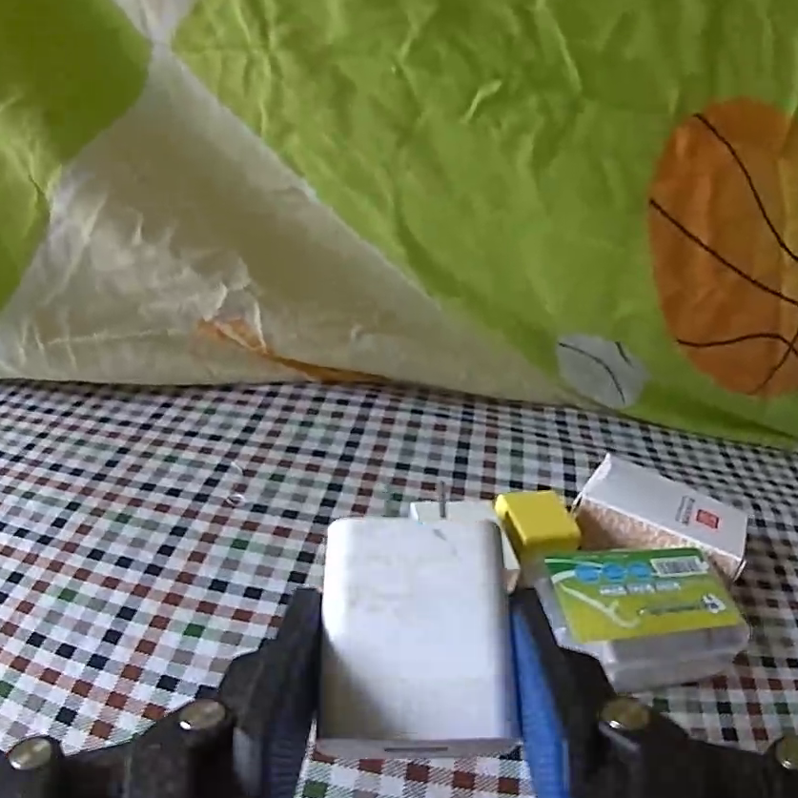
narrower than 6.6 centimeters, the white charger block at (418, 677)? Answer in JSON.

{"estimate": true}

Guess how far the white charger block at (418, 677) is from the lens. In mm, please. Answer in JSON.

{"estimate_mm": 100}

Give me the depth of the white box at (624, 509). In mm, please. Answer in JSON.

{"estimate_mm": 237}

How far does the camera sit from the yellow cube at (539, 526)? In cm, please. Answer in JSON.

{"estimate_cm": 21.7}

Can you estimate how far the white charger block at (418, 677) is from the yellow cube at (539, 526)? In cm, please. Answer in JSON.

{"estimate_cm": 12.7}

